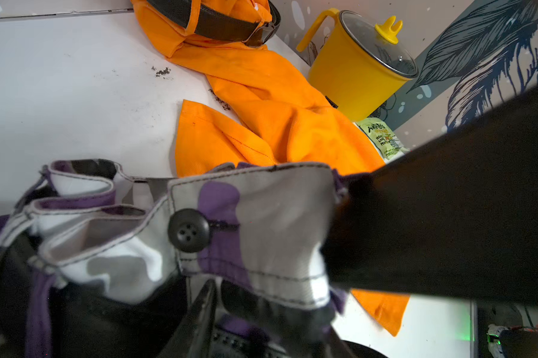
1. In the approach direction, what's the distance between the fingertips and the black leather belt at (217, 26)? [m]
Around 0.292 m forward.
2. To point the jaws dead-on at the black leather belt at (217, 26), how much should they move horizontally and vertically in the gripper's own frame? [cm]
Shift 5.2 cm left and 13.7 cm up.
